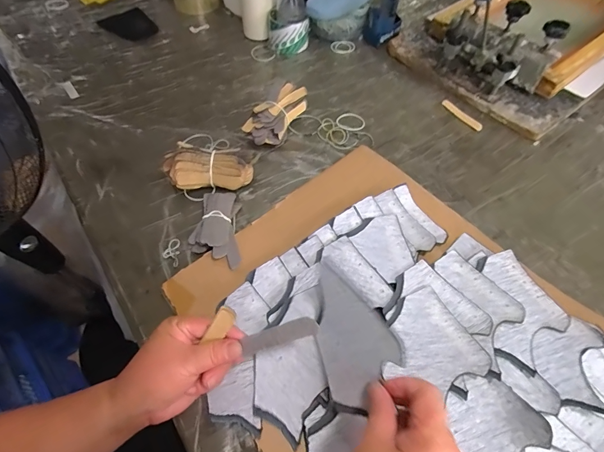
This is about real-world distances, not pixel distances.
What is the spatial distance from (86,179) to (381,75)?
1.812ft

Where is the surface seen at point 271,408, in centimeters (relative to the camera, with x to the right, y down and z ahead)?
(-3.0, 18.0, 35.0)

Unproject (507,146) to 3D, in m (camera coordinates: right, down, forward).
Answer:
(0.333, -0.130, 0.582)

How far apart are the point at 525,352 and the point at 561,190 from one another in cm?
28.9

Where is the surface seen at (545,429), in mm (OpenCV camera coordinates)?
(216, 181, 319)

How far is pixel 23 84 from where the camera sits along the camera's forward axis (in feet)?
2.117

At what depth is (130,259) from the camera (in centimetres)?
45.1

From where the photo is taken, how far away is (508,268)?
1.413ft

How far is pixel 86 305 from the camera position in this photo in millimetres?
906

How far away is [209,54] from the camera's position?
0.733 meters

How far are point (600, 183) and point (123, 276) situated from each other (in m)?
0.684

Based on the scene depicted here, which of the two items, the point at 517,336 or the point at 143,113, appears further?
the point at 143,113

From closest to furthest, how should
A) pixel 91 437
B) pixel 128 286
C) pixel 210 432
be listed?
pixel 91 437, pixel 210 432, pixel 128 286

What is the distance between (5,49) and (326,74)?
0.642m

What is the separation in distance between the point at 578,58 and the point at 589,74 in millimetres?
61

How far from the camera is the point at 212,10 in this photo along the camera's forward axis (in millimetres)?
824

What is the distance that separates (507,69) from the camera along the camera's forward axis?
1.888 feet

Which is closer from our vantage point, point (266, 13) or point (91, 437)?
point (91, 437)

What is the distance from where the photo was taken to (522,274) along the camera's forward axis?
16.78 inches

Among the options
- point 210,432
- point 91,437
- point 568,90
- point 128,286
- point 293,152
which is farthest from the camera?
point 568,90

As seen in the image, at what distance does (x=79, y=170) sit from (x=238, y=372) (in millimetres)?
396

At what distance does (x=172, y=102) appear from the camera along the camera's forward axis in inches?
24.99
